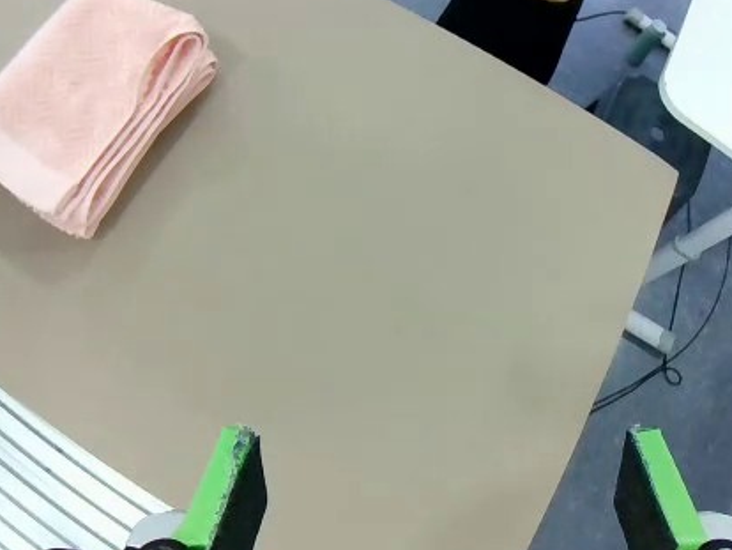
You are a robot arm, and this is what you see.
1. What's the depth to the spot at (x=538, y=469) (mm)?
592
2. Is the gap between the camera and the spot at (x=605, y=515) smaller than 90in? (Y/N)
Y
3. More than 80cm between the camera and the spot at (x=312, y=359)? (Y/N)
N
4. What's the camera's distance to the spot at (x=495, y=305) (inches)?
24.9
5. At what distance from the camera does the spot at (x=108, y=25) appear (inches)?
23.9
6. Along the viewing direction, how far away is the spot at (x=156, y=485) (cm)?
55.1
